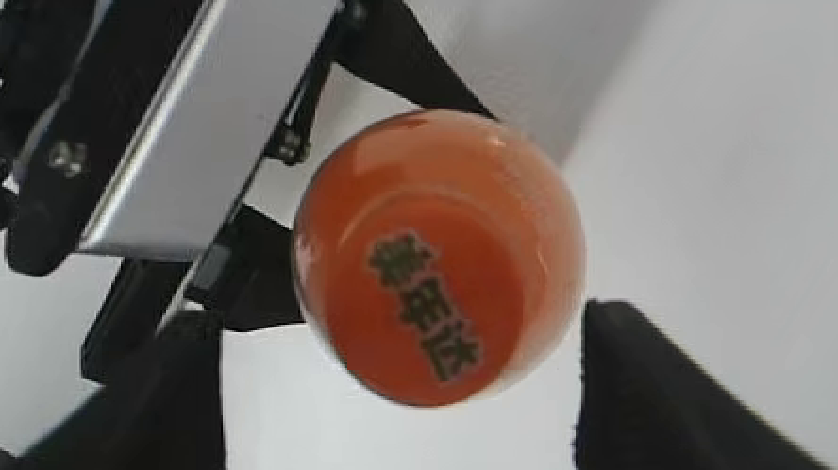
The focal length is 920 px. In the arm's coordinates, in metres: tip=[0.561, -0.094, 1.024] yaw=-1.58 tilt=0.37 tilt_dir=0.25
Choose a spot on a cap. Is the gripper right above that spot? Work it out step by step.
Cap: at (440, 257)
Where the gripper would land: (404, 373)
Offset right in the picture ≈ 0.005 m
Offset up in the picture ≈ 0.016 m
Picture right, in the arm's axes = (cos(yaw), sin(yaw)) = (cos(-1.58), sin(-1.58)) = (-0.009, -1.000)
Picture up, in the arm's axes = (-sin(yaw), cos(yaw)) = (1.000, -0.009)
Move = offset right * picture right + offset up * picture up = 0.005 * (-0.009, -1.000) + 0.016 * (1.000, -0.009) = (0.016, -0.005) m
Target = tip + move = (0.561, -0.094) + (0.016, -0.005) = (0.577, -0.099) m
Distance to move = sqrt(0.016^2 + (-0.005)^2) = 0.017 m
Lined up (within 0.02 m)? 0.017 < 0.02, so yes
